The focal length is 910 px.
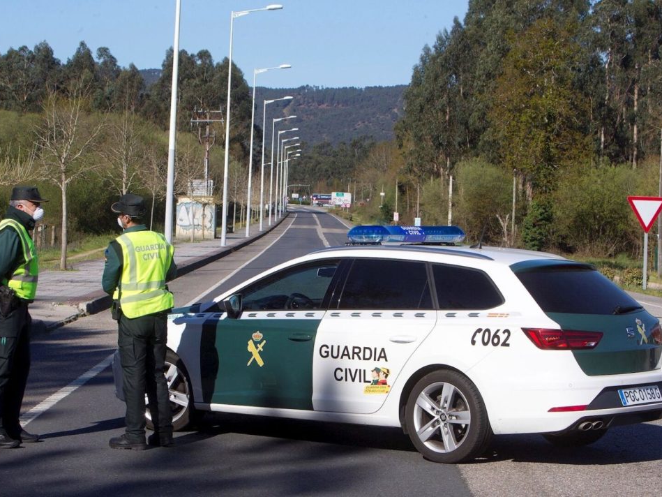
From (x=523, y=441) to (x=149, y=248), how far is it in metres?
3.37

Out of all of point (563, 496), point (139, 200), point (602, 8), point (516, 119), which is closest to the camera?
point (563, 496)

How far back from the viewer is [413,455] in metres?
6.80

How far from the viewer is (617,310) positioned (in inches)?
254

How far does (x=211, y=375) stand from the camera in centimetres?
724

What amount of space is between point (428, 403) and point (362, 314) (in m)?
0.82

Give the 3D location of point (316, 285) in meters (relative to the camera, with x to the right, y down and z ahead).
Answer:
(-0.12, 0.29, 7.17)

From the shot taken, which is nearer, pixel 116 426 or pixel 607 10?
pixel 116 426

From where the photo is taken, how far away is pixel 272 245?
1961 inches

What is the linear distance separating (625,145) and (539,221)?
18456mm

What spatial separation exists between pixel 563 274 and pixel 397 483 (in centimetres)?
192

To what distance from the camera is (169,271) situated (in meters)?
6.85

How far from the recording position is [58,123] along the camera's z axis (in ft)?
101

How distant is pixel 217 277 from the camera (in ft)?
84.6

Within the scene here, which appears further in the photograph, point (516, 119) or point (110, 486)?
point (516, 119)

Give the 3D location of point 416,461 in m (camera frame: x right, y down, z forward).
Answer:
(0.62, 1.54, 6.61)

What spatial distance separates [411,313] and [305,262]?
1.05 m

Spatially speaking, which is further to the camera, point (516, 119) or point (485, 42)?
point (485, 42)

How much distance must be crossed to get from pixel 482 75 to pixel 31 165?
37549 millimetres

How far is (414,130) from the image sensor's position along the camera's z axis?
7517cm

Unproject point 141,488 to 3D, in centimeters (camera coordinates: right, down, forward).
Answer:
(-119, 151, 571)

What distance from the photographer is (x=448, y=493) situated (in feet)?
18.9

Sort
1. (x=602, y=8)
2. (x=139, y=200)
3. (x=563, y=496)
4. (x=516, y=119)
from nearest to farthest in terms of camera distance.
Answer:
(x=563, y=496), (x=139, y=200), (x=516, y=119), (x=602, y=8)
